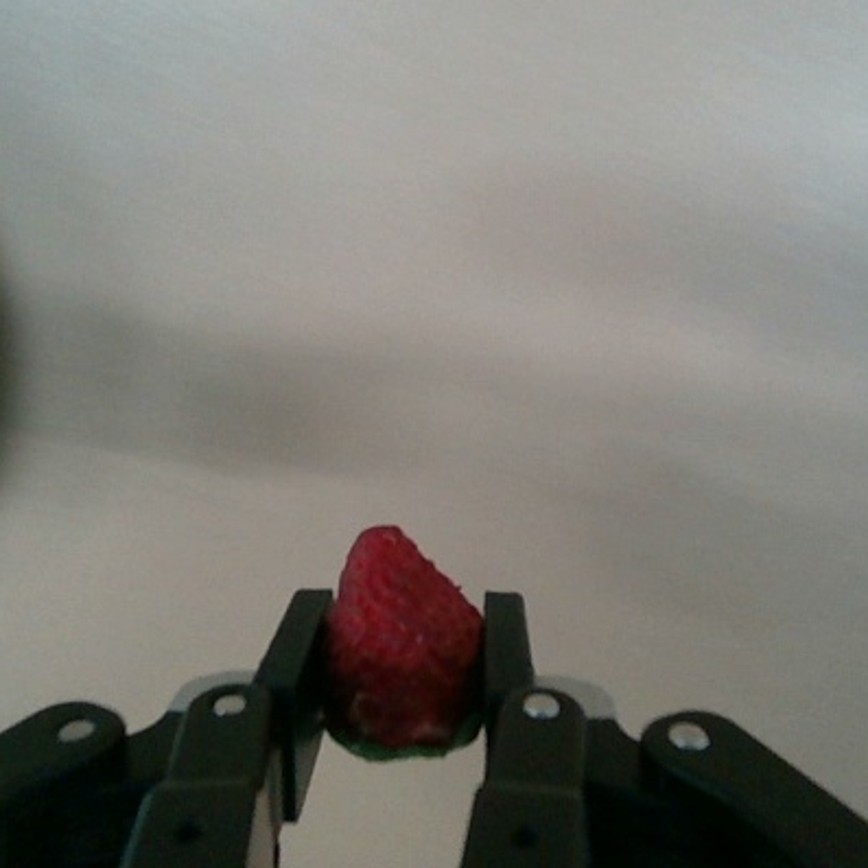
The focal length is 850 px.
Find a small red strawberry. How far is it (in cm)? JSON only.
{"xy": [401, 626], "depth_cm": 13.5}
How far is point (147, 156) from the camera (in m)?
0.23
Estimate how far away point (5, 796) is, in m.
0.10
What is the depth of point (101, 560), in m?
0.27
